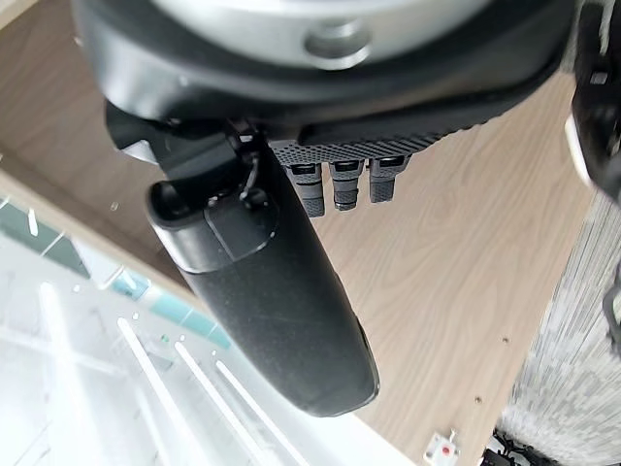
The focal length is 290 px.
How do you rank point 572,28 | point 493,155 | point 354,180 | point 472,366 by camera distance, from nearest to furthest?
point 572,28
point 354,180
point 472,366
point 493,155

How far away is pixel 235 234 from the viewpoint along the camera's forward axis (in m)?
0.058

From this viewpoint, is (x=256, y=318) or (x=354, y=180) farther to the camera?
(x=354, y=180)

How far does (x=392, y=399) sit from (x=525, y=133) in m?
0.488

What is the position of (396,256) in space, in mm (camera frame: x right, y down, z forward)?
(141, 22, 477)

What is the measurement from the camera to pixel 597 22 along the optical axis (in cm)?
22.0

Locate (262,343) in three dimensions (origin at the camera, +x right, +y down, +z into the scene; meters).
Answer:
(-0.011, 0.024, 0.071)

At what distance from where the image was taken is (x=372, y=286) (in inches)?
18.38

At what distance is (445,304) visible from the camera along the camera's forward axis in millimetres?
431

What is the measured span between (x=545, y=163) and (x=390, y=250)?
0.287 meters

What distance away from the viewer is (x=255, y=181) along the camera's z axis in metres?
0.060

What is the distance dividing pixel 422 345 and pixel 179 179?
17.06 inches

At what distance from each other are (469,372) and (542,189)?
0.305m

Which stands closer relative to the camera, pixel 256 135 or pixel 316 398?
pixel 256 135

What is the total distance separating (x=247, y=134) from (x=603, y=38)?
1.006ft

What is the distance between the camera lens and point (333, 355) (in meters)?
0.082

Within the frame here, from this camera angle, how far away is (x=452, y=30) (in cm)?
4.3

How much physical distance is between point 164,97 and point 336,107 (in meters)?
0.028

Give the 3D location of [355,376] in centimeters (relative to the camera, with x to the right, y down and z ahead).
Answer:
(1.4, 4.1, 9.2)

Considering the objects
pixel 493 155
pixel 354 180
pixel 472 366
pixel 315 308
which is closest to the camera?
pixel 315 308

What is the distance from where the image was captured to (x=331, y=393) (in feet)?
0.288

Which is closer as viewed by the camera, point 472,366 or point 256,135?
point 256,135

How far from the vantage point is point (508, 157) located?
499mm
